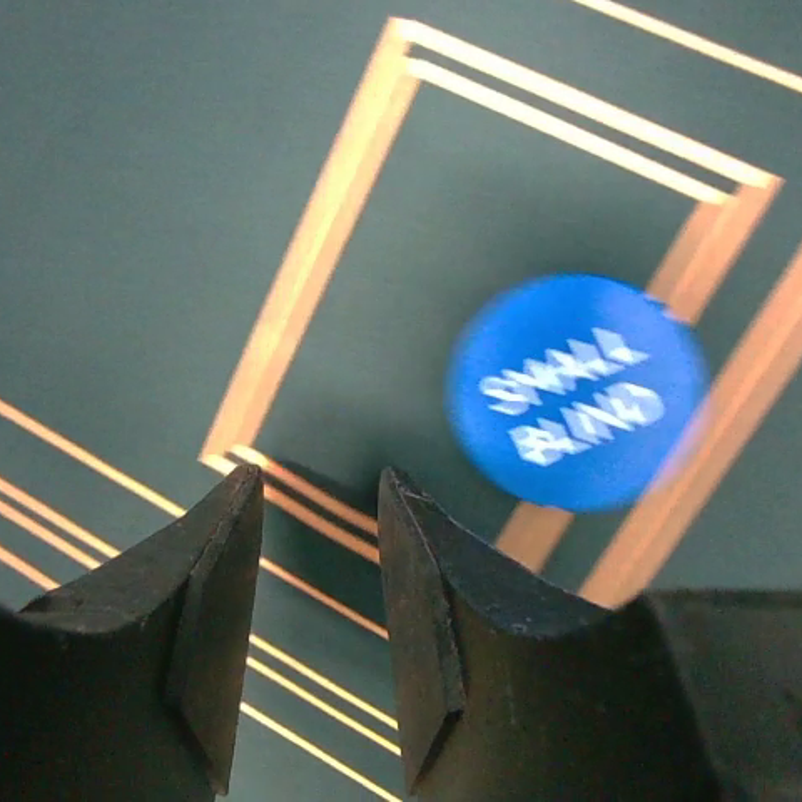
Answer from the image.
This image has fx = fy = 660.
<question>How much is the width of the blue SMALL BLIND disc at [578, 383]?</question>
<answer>47 mm</answer>
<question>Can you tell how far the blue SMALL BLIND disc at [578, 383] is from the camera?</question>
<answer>The camera is 132 mm from the blue SMALL BLIND disc at [578, 383].</answer>
